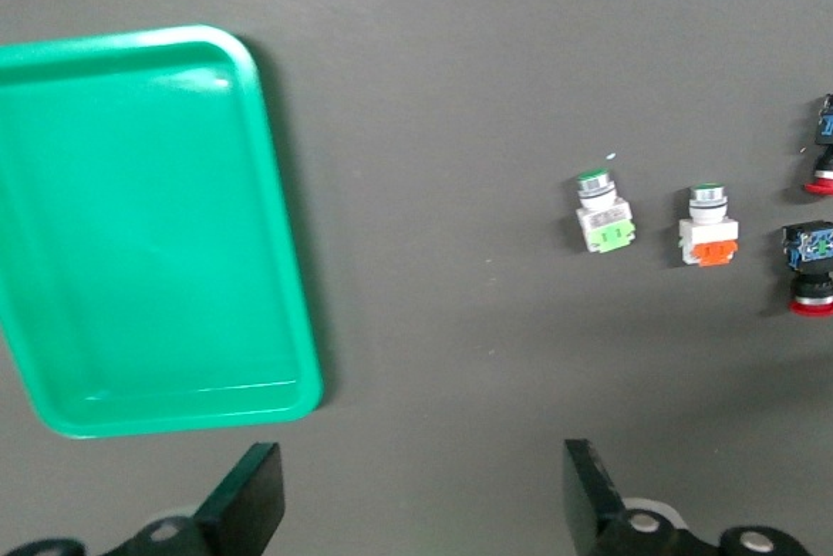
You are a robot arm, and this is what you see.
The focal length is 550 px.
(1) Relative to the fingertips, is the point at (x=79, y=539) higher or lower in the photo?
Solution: The point at (x=79, y=539) is lower in the photo.
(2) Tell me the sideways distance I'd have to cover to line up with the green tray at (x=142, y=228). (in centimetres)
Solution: That's 26.2 cm to the left.
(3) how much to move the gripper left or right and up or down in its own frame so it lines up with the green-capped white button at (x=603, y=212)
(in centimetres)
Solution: Move the gripper 12.3 cm to the right and 8.7 cm up.
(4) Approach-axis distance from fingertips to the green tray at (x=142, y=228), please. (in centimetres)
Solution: Close to 31.3 cm.
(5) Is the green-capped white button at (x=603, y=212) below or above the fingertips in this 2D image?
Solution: In the 2D image, the green-capped white button at (x=603, y=212) is above the fingertips.
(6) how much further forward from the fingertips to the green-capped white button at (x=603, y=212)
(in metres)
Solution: That'd be 0.278 m.
